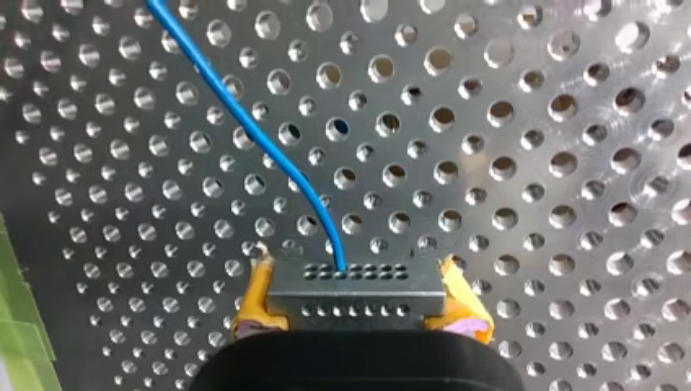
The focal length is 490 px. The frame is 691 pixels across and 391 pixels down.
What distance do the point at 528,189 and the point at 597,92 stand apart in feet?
0.133

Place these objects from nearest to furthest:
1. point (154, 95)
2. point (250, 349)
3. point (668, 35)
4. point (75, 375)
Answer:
point (250, 349), point (668, 35), point (154, 95), point (75, 375)

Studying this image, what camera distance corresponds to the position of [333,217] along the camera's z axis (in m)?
0.205

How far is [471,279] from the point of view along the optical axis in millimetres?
201

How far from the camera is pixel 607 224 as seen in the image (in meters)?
0.180

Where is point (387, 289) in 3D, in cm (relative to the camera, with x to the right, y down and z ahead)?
(0.9, 1.8, 11.3)

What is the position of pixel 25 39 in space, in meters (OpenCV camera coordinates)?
(-0.137, -0.072, 0.208)

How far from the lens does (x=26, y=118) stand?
22.3cm

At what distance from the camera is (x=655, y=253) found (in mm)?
180

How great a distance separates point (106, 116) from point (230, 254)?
0.080 metres

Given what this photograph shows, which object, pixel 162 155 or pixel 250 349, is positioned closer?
pixel 250 349

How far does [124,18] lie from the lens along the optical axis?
7.58 inches

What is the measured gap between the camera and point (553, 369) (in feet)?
0.686

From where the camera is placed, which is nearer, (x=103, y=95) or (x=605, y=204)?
(x=605, y=204)

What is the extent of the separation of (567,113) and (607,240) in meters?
0.051

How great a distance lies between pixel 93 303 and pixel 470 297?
216mm

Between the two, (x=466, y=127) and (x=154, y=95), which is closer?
(x=466, y=127)

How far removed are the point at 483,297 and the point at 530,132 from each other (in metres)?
0.070

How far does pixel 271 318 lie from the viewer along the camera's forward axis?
11.6 cm

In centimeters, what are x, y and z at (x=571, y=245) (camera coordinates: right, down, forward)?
(8.4, 1.4, 18.6)

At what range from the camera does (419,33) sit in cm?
16.9

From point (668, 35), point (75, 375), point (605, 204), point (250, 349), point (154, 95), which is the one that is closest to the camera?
point (250, 349)

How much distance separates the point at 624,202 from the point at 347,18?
4.65 inches
